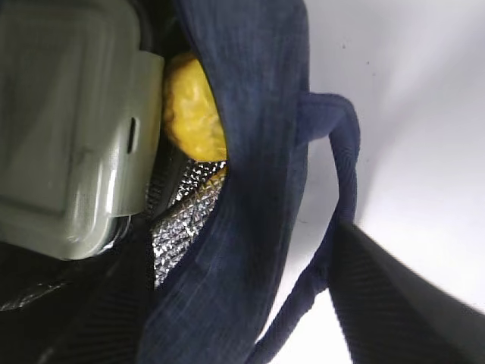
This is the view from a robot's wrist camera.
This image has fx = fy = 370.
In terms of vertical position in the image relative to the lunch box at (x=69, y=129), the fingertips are further down.
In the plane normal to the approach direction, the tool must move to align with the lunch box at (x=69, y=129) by 8.5 centimetres to the left and 1.3 centimetres up.
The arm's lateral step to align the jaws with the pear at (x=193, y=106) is 2.4 centimetres to the left.
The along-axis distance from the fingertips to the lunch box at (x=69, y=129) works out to 8.2 centimetres.
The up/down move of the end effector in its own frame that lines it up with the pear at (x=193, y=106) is 1.9 centimetres up.
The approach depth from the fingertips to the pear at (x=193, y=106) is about 10.4 centimetres.
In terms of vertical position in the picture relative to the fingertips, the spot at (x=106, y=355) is further down.
